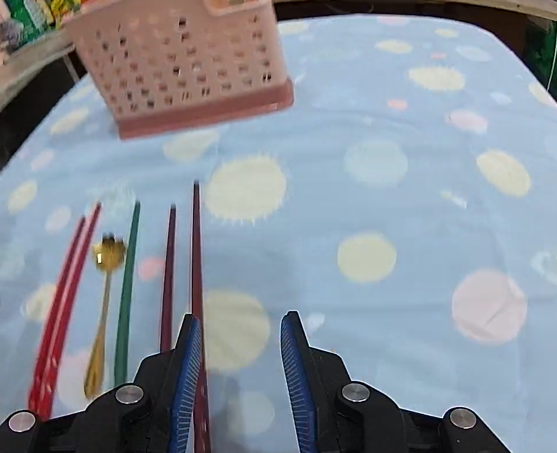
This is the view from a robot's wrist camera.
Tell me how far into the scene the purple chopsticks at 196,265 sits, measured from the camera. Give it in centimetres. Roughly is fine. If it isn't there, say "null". 23
